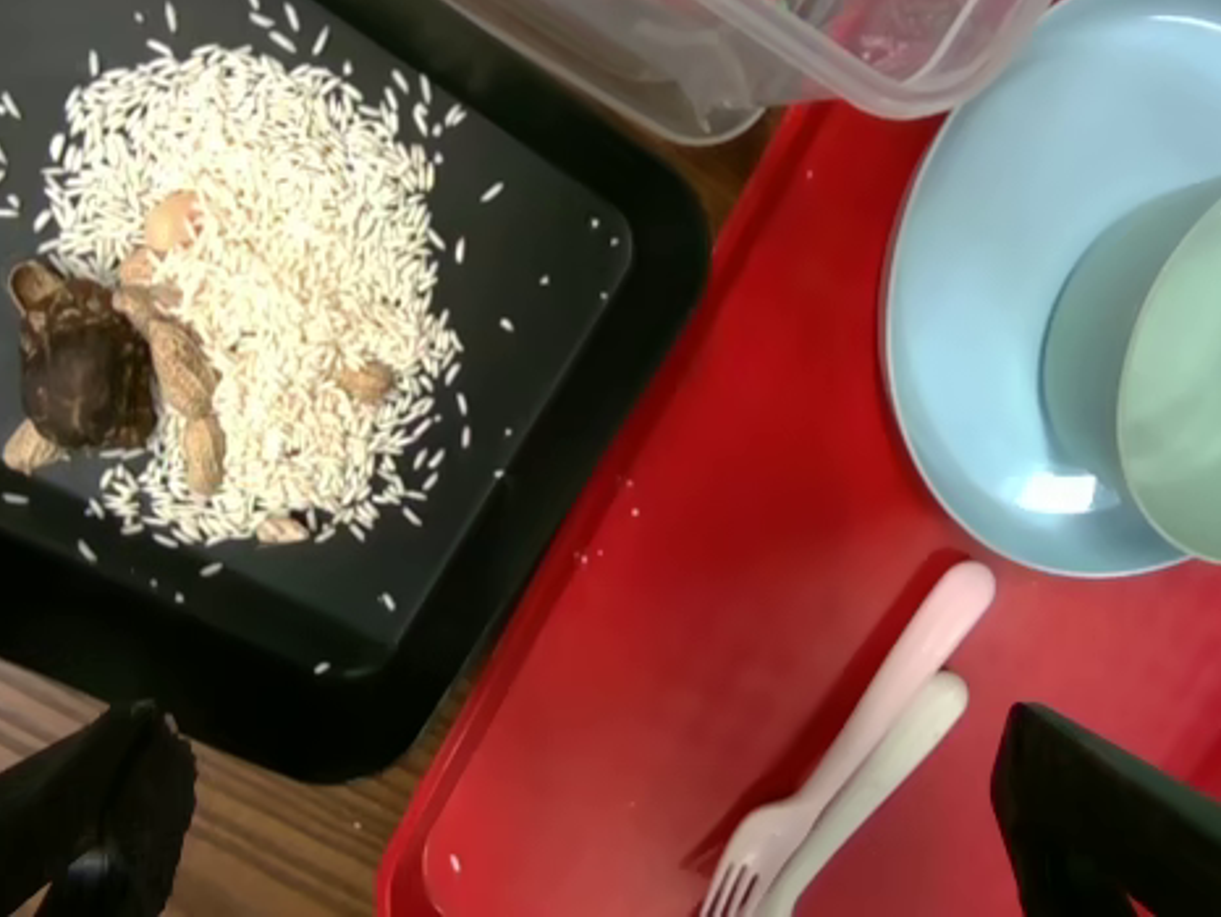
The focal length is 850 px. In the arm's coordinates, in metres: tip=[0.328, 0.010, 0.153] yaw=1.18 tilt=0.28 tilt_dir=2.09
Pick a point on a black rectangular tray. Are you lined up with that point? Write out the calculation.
Black rectangular tray: at (538, 368)
Where the gripper would land: (494, 435)
Gap right in the image: about 0.014 m
Gap up in the image: about 0.020 m
Image right, in the arm's axes = (cos(yaw), sin(yaw)) = (cos(1.18), sin(1.18)) = (0.381, 0.925)
Image up, in the arm's axes = (-sin(yaw), cos(yaw)) = (-0.925, 0.381)
Move = gap right * image right + gap up * image up = 0.014 * (0.381, 0.925) + 0.020 * (-0.925, 0.381) = (-0.013, 0.021) m
Goal = tip + move = (0.328, 0.010) + (-0.013, 0.021) = (0.315, 0.031) m
Length of the move = sqrt((-0.013)^2 + 0.021^2) = 0.025 m
Lined up (within 0.02 m)? 0.025 >= 0.02, so no
